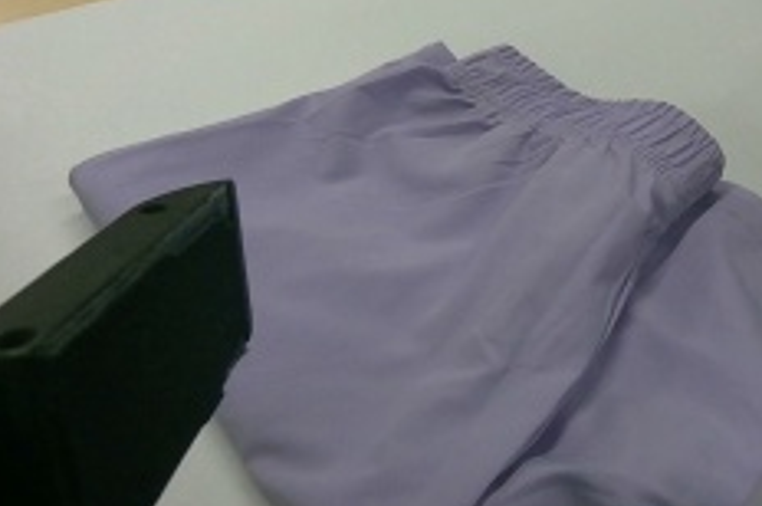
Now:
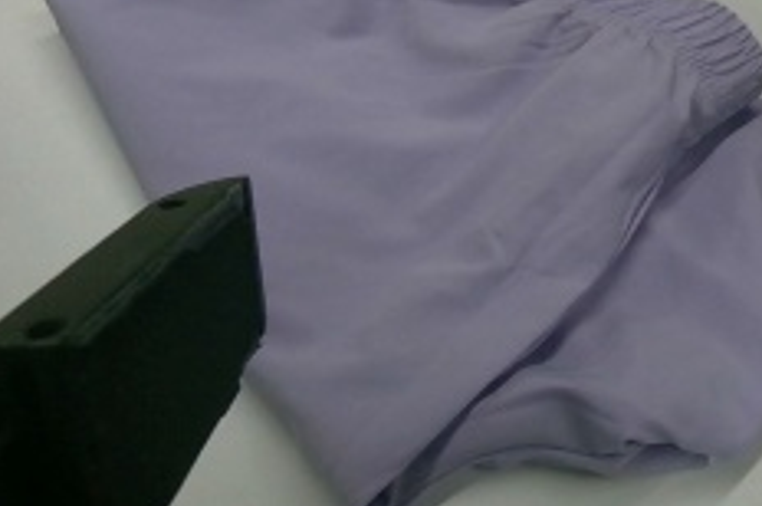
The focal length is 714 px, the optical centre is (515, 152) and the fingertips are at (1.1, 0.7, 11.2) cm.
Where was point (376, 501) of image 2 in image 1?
out of view
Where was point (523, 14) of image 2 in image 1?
[495, 137]
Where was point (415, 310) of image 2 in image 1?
[422, 419]
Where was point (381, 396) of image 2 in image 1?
[397, 504]
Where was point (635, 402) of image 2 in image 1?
[632, 477]
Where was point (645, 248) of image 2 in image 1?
[630, 333]
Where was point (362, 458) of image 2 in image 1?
out of view
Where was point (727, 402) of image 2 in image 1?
[721, 467]
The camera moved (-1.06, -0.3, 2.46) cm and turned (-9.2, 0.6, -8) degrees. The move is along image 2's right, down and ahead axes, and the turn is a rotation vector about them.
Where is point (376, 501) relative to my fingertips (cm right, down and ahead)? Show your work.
In image 1: out of view, so can't triangulate
Depth ~ 15.9 cm
Right of the camera = (x - centre x) * depth / focal length = (376 - 515) * 15.9 / 714 = -3.1 cm
Down from the camera = (y - centre y) * depth / focal length = (501 - 152) * 15.9 / 714 = 7.8 cm
Offset = (right, down, depth) - fingertips = (-3.1, 7.8, 15.9) - (1.1, 0.7, 11.2) = (-4.2, 7.1, 4.7) cm
Between the fingers? no
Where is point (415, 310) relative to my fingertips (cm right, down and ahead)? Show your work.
In image 1: (422, 419)
Lens distortion: small
Without the rotation = (422, 419) rotated by (9.2, -0.6, 8) degrees = (392, 280)
Disparity in y = 280 - 310 = -30 px
Pixels from centre = 280 - 152 = 128 px
Depth = (focal length * move down - pixels from centre * move ahead) / disparity = (714 * (-0.3) - 128 * 2.46) / (-30) = (-214.2 - 314.88) / (-30) = -529.08 / (-30) = 17.6 cm
Right of the camera = (x - centre x) * depth / focal length = (415 - 515) * 17.6 / 714 = -2.5 cm
Down from the camera = (y - centre y) * depth / focal length = (310 - 152) * 17.6 / 714 = 3.9 cm
Offset = (right, down, depth) - fingertips = (-2.5, 3.9, 17.6) - (1.1, 0.7, 11.2) = (-3.6, 3.2, 6.4) cm
Between the fingers? no
